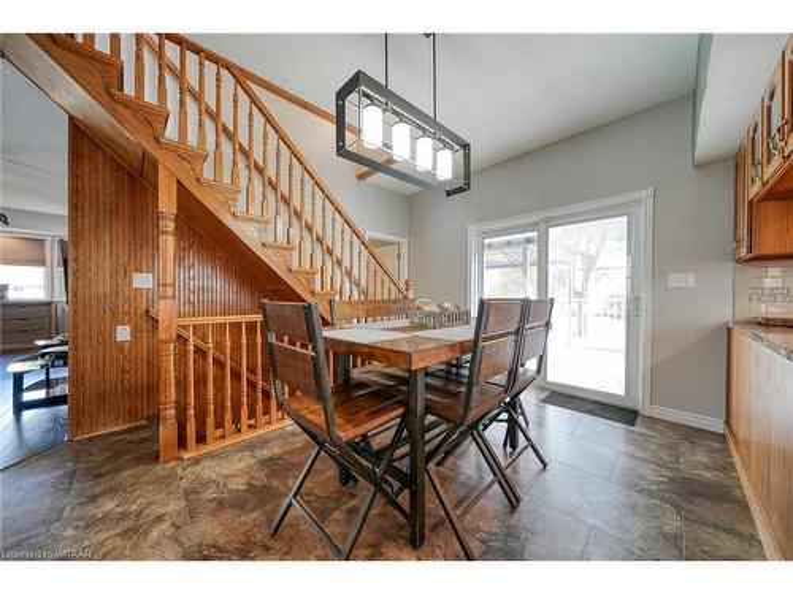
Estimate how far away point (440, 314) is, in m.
1.89
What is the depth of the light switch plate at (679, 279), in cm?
246.2
